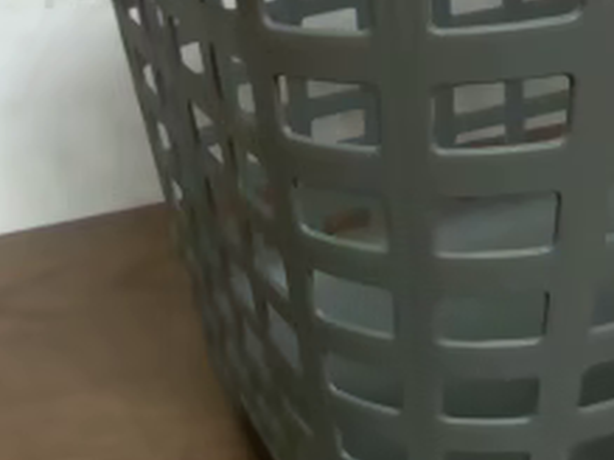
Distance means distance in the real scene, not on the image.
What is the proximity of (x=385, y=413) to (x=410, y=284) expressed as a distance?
42mm

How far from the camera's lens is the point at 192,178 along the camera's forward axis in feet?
0.987

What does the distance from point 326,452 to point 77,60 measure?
402 millimetres

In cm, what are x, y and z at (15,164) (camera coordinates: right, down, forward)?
(-19.5, -4.5, 59.6)

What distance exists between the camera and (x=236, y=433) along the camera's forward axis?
39.6 centimetres

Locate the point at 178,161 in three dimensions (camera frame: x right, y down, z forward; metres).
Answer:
(-0.045, -0.023, 0.315)

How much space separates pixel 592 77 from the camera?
0.172 m

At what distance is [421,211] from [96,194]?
1.529ft

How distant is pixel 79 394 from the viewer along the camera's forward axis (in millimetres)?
430

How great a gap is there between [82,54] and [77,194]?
0.095m

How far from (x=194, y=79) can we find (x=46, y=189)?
15.40 inches

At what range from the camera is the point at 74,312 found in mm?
504

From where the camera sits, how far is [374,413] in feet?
0.746

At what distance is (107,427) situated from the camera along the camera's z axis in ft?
1.323

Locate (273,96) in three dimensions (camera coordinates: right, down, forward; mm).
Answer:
(-8, -27, 196)

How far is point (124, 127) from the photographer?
24.04 inches

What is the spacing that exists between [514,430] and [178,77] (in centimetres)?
13.5

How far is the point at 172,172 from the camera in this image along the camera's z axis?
0.335 metres
